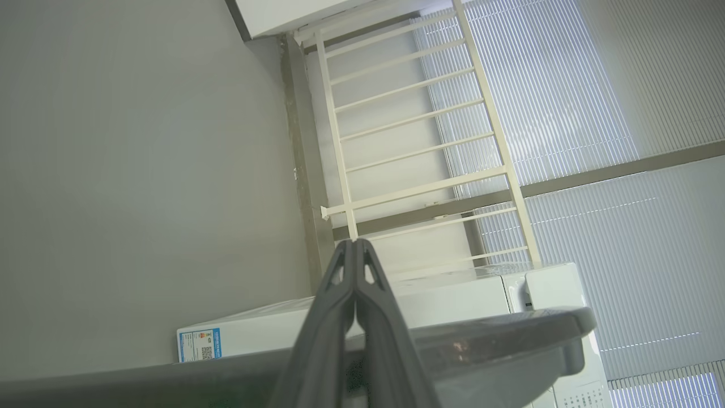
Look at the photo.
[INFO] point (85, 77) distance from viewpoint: 496mm
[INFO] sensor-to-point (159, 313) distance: 550mm
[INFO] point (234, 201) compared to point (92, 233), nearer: point (92, 233)
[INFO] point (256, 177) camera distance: 954mm
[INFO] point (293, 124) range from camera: 1256mm
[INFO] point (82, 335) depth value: 419mm
